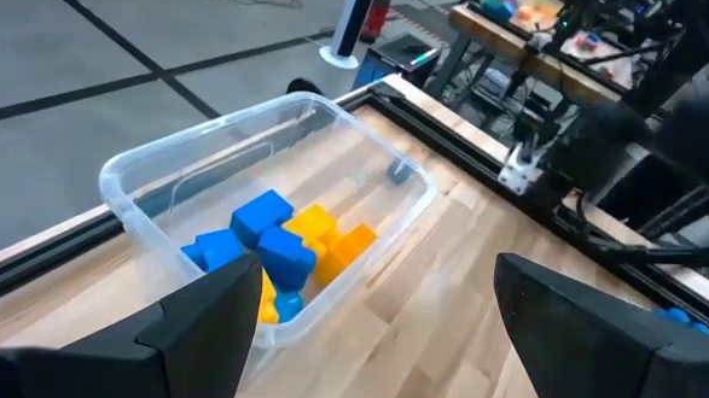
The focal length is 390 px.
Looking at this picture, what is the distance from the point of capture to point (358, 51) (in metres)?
3.086

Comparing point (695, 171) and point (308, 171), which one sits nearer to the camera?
point (695, 171)

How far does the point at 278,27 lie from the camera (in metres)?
2.999

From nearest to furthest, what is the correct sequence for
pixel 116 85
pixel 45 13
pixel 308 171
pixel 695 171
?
1. pixel 695 171
2. pixel 308 171
3. pixel 116 85
4. pixel 45 13

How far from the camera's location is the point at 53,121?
1604 millimetres

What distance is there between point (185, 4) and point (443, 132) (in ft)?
8.836

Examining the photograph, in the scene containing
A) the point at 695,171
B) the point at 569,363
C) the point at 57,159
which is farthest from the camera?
the point at 57,159

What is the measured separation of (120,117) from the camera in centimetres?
175.3

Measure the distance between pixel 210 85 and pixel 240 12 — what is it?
3.555ft

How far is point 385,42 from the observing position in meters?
1.980

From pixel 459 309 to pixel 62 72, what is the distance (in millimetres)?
2150

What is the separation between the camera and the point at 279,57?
2.678 metres

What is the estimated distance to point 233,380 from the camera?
3.40 inches

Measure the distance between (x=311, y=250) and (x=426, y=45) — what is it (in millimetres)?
2021

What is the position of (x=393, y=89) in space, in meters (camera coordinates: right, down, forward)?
(0.079, -0.225, 0.811)

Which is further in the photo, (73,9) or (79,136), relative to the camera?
(73,9)

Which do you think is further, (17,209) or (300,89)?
(17,209)

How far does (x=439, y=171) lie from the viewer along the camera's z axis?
698mm

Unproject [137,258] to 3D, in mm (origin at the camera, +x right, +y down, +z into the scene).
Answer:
(-220, 60, 388)

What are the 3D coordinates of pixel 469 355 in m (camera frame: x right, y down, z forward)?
(0.132, 0.181, 0.450)

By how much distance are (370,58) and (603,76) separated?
3.256 ft

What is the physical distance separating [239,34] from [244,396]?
2.805 m

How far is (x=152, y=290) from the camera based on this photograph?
1.224ft
